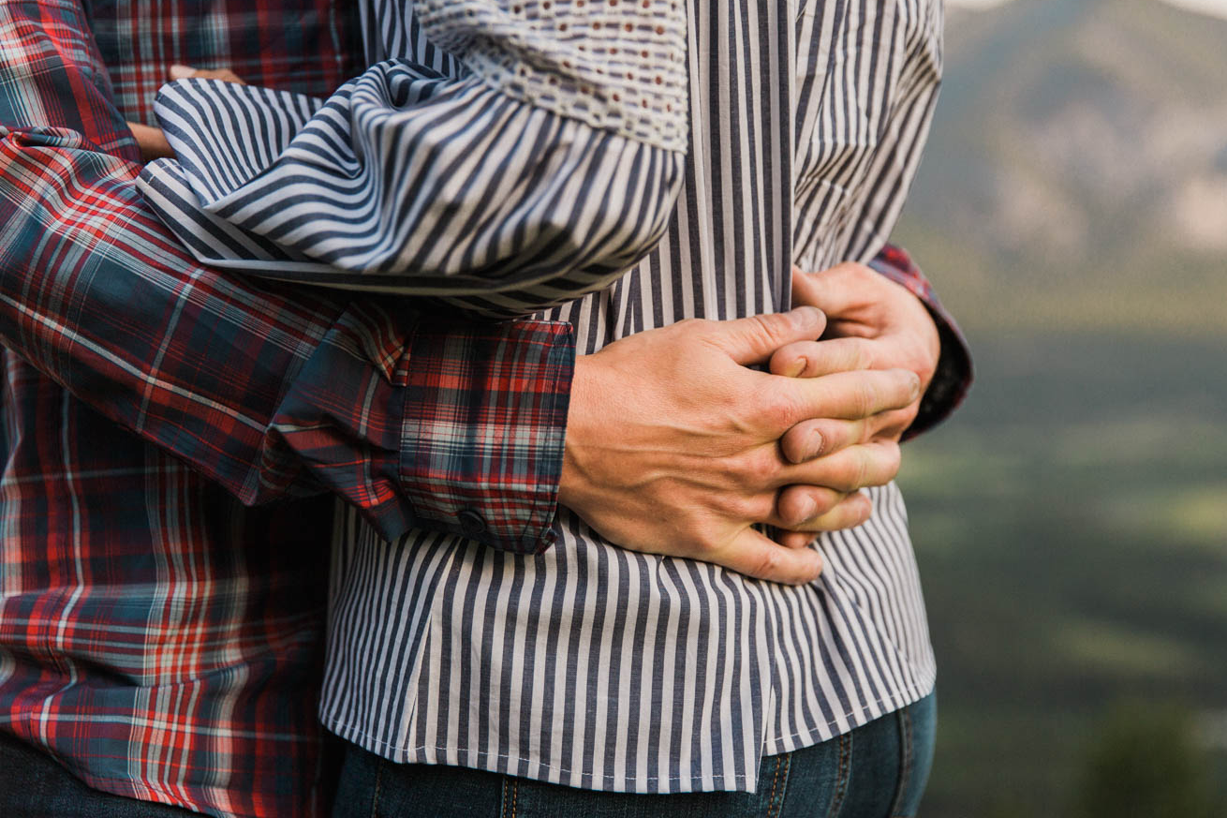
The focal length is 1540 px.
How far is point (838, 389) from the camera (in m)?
0.834
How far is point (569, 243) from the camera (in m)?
0.677
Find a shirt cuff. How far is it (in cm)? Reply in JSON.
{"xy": [485, 430], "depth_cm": 74.9}
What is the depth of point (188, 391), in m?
0.763
